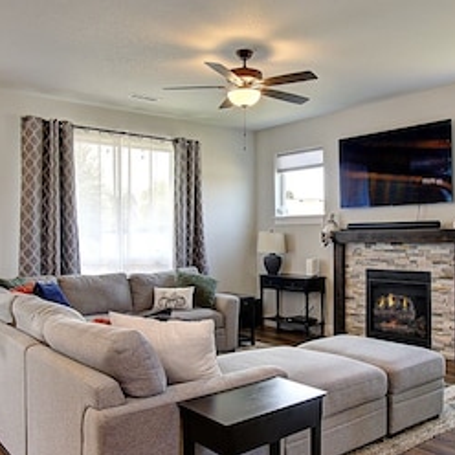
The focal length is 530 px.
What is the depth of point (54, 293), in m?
4.90
